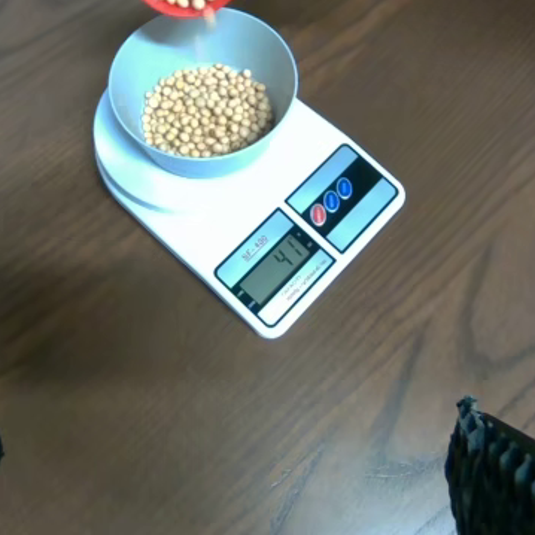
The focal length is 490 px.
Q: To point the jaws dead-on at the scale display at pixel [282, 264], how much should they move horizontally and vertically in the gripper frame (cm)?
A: Right: 3.9 cm, then down: 7.3 cm.
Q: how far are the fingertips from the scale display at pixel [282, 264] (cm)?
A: 24.4 cm.
